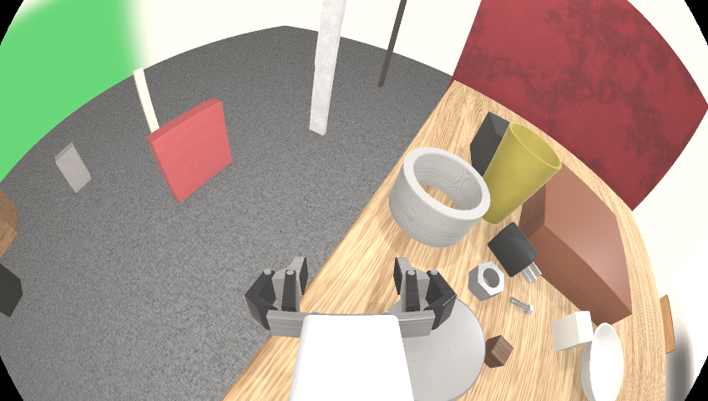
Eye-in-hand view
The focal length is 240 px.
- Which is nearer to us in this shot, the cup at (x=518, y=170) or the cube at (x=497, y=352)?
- the cube
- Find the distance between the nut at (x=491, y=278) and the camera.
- approx. 0.201 m
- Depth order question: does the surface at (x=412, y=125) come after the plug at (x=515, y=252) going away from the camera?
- yes
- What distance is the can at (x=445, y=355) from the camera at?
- approx. 0.126 m
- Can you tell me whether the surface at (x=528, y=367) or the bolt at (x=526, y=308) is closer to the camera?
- the surface at (x=528, y=367)
